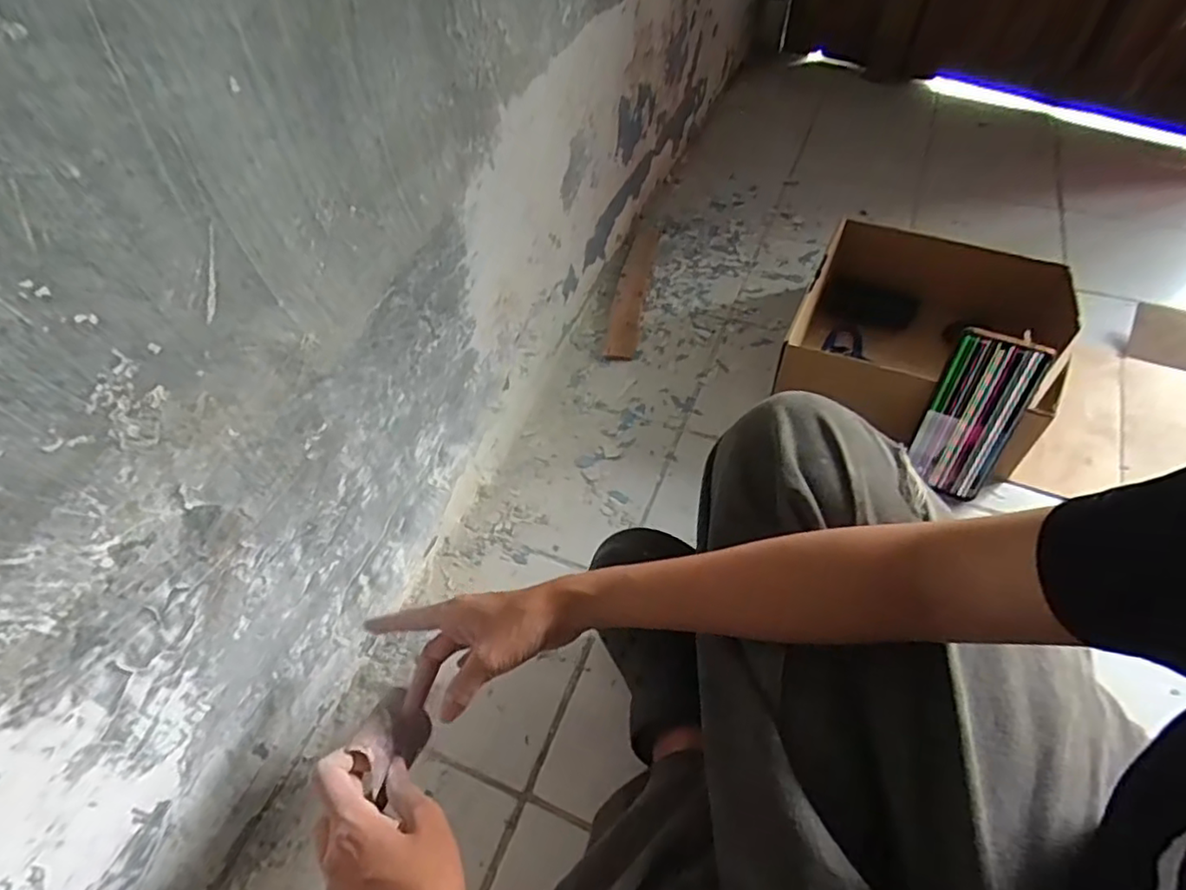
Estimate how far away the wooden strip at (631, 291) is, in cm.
87.8
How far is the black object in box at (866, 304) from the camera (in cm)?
80.7
